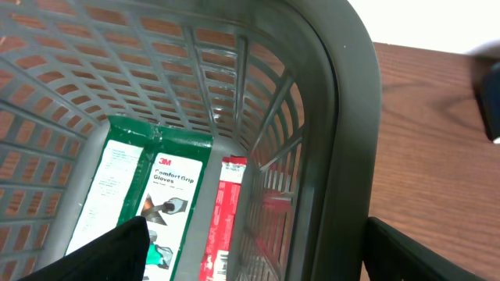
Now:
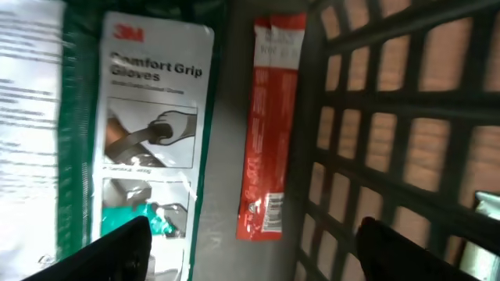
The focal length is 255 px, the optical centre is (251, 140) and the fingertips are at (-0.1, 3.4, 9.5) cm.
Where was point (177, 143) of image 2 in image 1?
[175, 214]
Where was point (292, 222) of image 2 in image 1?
[232, 272]
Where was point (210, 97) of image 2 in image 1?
[196, 193]
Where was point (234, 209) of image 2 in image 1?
[199, 258]
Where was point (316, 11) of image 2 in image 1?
[250, 157]
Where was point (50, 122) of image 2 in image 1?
[122, 196]
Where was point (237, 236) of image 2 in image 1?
[199, 277]
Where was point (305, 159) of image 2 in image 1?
[239, 231]
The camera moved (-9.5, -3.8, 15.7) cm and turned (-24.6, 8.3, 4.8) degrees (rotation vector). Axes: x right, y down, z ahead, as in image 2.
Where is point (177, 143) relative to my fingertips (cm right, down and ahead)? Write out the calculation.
Match in image 1: (175, 214)
Lens distortion: small
With the camera's turn undone = (175, 214) rotated by (24.6, -8.3, -4.8) degrees = (138, 111)
Parallax in x = 138 − 177 = -39 px
Pixels from centre = 138 − 251 = -113 px
Depth = (focal length × move right − pixels from centre × move ahead) ÷ parallax = (255 × (-9.5) − (-113) × 15.7) ÷ (-39) = (-2422.5 − (-1774.1)) ÷ (-39) = -648.4 ÷ (-39) = 16.6 cm
Right of the camera = (x − centre x) × depth ÷ focal length = (177 − 251) × 16.6 ÷ 255 = -4.8 cm
Down from the camera = (y − centre y) × depth ÷ focal length = (143 − 140) × 16.6 ÷ 255 = 0.2 cm
From the fingertips = (right, down, depth) − fingertips = (-4.8, 0.2, 16.6) − (-0.1, 3.4, 9.5) = (-4.7, -3.2, 7.1) cm
Between the fingers? no
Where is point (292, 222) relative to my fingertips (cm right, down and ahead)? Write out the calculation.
Match in image 1: (232, 272)
Lens distortion: small
With the camera's turn undone = (232, 272) rotated by (24.6, -8.3, -4.8) degrees = (204, 156)
Parallax in x = 204 − 292 = -88 px
Pixels from centre = 204 − 251 = -47 px
Depth = (focal length × move right − pixels from centre × move ahead) ÷ parallax = (255 × (-9.5) − (-47) × 15.7) ÷ (-88) = (-2422.5 − (-737.9)) ÷ (-88) = -1684.6 ÷ (-88) = 19.1 cm
Right of the camera = (x − centre x) × depth ÷ focal length = (292 − 251) × 19.1 ÷ 255 = 3.1 cm
Down from the camera = (y − centre y) × depth ÷ focal length = (222 − 140) × 19.1 ÷ 255 = 6.1 cm
From the fingertips = (right, down, depth) − fingertips = (3.1, 6.1, 19.1) − (-0.1, 3.4, 9.5) = (3.2, 2.7, 9.6) cm
Between the fingers? no
